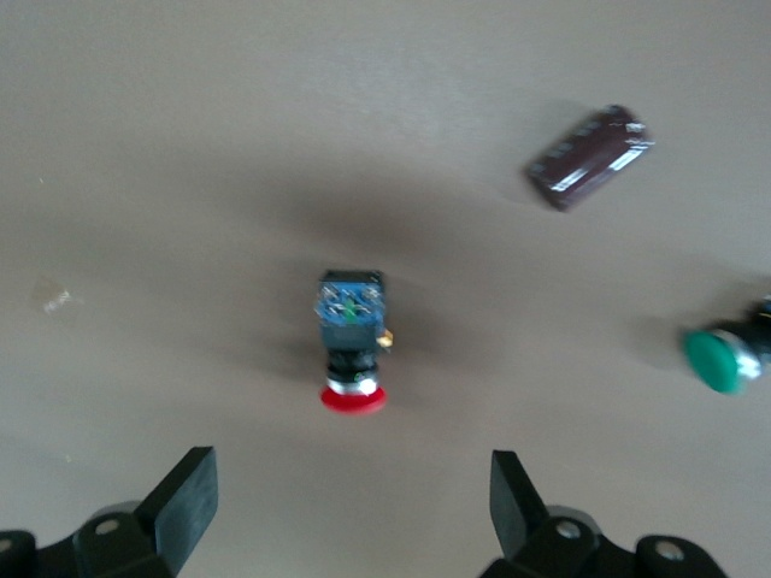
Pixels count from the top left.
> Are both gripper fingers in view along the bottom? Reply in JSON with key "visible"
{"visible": true}
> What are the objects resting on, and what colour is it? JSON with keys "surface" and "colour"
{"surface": "flat, plain surface", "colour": "grey"}
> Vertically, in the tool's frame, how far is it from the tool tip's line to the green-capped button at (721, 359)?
0.4 inches up.
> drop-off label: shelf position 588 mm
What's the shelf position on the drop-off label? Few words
588 mm
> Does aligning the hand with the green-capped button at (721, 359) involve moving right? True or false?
True.
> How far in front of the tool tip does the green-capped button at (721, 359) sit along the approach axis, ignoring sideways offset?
3.7 inches.
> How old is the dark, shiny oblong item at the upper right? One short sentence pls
I can't tell its age from a photo.
